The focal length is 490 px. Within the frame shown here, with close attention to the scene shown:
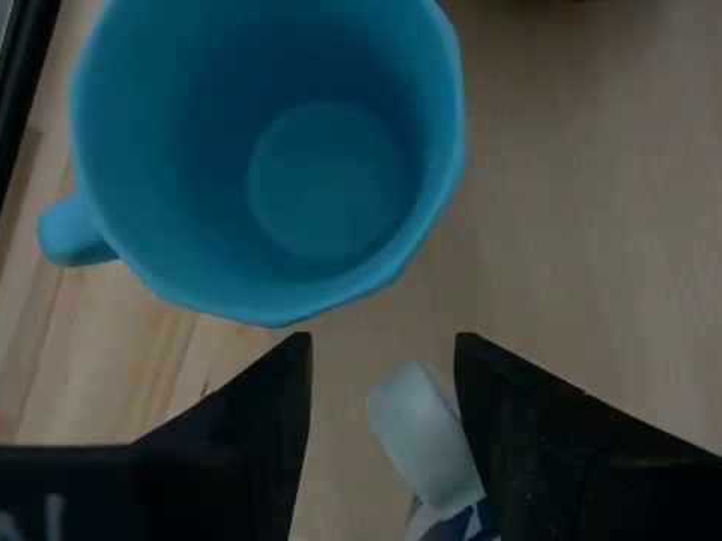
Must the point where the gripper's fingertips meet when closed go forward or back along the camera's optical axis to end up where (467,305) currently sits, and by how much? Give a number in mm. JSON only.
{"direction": "forward", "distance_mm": 69}

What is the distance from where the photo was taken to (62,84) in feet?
1.173

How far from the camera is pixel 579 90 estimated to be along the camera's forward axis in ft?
0.577

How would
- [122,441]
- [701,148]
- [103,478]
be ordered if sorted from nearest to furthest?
[103,478] → [701,148] → [122,441]

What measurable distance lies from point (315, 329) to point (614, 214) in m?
0.115

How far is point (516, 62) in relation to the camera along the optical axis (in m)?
0.177

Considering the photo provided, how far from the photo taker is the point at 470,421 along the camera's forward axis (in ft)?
0.316

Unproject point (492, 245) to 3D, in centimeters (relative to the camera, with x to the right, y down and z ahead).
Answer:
(4.7, -0.9, 17.7)

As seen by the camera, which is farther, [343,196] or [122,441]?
[122,441]

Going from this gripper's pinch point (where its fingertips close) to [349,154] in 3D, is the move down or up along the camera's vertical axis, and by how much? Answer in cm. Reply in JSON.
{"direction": "up", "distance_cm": 6.3}

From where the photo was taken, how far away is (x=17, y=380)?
0.344 meters

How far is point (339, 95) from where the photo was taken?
172mm

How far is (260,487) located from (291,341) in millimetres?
39

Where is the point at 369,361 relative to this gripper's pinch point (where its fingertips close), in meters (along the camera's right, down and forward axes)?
(-0.004, 0.014, 0.071)

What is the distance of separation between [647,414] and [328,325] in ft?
0.389

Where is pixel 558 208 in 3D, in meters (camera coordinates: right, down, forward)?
(0.071, -0.022, 0.176)

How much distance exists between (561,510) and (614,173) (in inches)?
5.60

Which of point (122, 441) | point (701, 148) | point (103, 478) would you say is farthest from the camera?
point (122, 441)

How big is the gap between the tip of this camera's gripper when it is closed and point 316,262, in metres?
0.077

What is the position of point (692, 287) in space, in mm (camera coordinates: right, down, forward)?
(117, 6, 174)

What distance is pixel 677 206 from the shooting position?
0.570ft

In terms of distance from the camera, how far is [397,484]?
7.10 inches

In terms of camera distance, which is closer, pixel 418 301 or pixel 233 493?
pixel 233 493

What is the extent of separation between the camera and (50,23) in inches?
14.16

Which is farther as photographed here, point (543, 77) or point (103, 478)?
point (543, 77)
